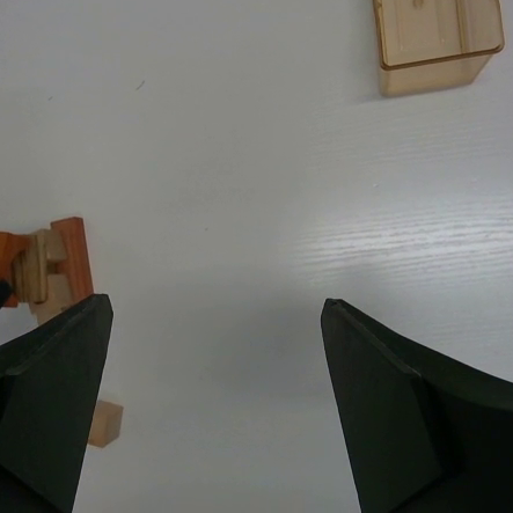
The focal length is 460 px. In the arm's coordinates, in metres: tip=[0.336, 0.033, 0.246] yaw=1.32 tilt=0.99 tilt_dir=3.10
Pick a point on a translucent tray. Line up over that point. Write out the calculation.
Translucent tray: at (438, 8)
Going straight down, the gripper lands at: (307, 294)
Offset right in the image ≈ 0.115 m
Offset up in the image ≈ 0.235 m
Image right, in the arm's axes = (cos(yaw), sin(yaw)) = (cos(1.32), sin(1.32)) = (0.248, 0.969)
Image up, in the arm's axes = (-sin(yaw), cos(yaw)) = (-0.969, 0.248)
Move = offset right × image right + offset up × image up = 0.115 × (0.248, 0.969) + 0.235 × (-0.969, 0.248) = (-0.199, 0.170) m
New position = tip + move = (0.336, 0.033) + (-0.199, 0.170) = (0.137, 0.203) m
Length of the move = √((-0.199)² + 0.170²) = 0.262 m
Lined up to begin with (within 0.02 m)? 0.262 ≥ 0.02, so no
